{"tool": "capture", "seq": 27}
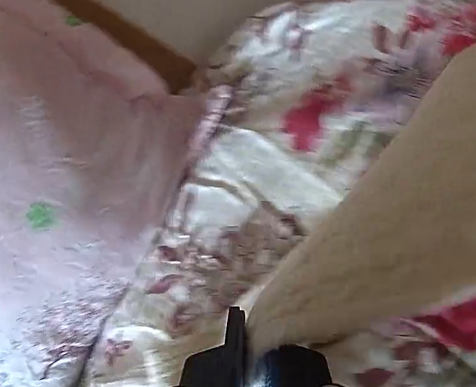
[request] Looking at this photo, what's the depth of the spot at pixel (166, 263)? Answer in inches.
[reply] It's roughly 12.6 inches from the lens.
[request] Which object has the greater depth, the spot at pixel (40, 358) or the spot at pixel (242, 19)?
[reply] That would be the spot at pixel (242, 19).
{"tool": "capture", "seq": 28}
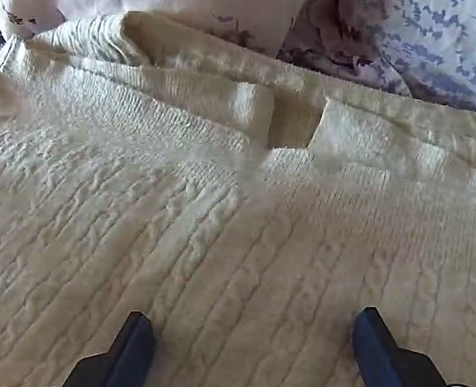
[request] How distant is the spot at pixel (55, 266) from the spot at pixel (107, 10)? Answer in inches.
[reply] That's roughly 5.0 inches.
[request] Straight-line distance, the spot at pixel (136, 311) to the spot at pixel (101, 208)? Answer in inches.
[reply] Roughly 2.1 inches.
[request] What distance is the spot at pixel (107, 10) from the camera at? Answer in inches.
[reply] Depth: 7.1 inches.
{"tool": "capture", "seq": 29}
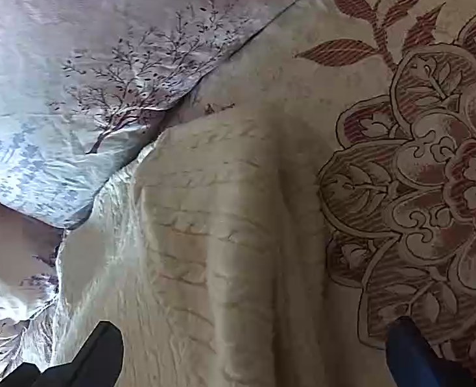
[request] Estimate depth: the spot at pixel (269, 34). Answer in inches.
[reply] About 8.0 inches from the camera.
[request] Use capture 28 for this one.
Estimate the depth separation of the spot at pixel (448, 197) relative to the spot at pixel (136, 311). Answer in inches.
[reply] The spot at pixel (448, 197) is 1.6 inches farther back.
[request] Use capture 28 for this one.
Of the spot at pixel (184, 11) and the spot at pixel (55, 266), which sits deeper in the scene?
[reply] The spot at pixel (184, 11) is deeper.
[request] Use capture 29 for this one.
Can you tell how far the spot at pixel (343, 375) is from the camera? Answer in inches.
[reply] The camera is 5.1 inches from the spot at pixel (343, 375).
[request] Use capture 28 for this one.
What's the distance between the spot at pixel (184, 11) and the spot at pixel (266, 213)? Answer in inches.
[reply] It's about 3.9 inches.
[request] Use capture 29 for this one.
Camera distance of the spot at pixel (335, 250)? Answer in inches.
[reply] Roughly 5.8 inches.
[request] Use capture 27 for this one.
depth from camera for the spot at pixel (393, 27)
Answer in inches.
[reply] Roughly 9.5 inches from the viewpoint.
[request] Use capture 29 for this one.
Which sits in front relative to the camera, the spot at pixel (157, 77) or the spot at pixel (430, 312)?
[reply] Closer: the spot at pixel (430, 312)
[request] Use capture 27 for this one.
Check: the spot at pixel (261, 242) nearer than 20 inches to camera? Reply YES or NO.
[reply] YES
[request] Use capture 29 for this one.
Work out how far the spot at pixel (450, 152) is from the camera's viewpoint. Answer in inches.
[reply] About 4.8 inches from the camera.
